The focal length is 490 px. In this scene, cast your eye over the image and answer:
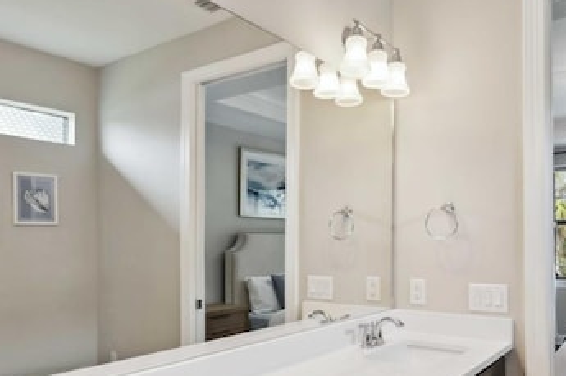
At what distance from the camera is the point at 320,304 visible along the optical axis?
2.01 metres

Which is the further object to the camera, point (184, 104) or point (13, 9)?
point (184, 104)

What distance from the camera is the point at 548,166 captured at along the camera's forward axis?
1.95 meters

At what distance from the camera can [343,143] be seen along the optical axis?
87.3 inches

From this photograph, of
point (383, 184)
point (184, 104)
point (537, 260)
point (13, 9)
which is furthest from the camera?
point (383, 184)

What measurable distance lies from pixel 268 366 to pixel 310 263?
20.5 inches

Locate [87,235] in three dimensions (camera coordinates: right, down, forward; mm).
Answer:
(-469, 121, 1220)

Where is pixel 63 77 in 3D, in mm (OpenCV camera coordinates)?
(-506, -247, 1224)

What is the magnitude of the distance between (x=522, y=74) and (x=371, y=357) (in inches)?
51.4

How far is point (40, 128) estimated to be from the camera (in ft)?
3.83

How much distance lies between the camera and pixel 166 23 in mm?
1484

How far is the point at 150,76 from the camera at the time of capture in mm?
1418

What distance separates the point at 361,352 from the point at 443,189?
2.71ft

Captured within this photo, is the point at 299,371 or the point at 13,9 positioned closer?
the point at 13,9

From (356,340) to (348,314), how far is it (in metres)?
0.12

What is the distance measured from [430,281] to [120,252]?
1.44 m

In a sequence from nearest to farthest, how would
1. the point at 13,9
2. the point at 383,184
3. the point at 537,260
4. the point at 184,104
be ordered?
the point at 13,9
the point at 184,104
the point at 537,260
the point at 383,184

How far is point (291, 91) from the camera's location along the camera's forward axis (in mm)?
1972

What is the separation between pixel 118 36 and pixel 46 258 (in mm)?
592

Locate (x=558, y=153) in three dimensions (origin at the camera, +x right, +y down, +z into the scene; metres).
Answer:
(3.28, -0.40, 5.74)

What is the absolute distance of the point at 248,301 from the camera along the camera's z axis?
65.8 inches

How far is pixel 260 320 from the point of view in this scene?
5.59 ft

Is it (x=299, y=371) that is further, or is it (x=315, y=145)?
(x=315, y=145)
